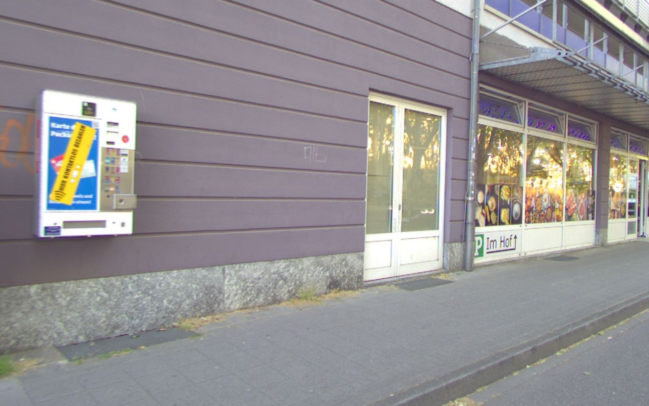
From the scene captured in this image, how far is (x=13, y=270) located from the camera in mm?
3707

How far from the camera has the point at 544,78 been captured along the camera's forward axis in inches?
346

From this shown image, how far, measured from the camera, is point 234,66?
4.93 m

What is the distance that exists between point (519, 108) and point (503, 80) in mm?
1217

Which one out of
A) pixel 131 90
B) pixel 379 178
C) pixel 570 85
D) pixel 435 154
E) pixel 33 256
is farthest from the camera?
pixel 570 85

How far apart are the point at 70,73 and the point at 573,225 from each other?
34.8 ft

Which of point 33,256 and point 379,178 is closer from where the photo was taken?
point 33,256

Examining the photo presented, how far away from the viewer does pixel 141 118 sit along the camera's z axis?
4312mm

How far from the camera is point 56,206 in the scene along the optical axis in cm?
363

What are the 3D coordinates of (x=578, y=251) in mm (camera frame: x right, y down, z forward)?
(5560, 1007, 10972)

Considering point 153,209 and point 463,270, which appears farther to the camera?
point 463,270

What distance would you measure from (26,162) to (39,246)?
62 cm

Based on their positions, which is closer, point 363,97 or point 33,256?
point 33,256

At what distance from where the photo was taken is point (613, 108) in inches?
464

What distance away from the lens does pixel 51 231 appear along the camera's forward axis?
3615 mm

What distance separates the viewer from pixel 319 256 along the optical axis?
19.0 feet

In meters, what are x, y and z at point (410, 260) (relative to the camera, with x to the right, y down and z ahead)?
(1.24, 0.80, 7.20)

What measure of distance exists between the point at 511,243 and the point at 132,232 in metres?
7.14

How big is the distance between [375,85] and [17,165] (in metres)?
4.14

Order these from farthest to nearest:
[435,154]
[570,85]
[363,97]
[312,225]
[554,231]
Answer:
1. [554,231]
2. [570,85]
3. [435,154]
4. [363,97]
5. [312,225]

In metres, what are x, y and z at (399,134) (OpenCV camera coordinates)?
(1.04, -0.92, 6.91)

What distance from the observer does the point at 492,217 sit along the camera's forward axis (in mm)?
8792

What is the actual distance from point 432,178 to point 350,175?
1.95m
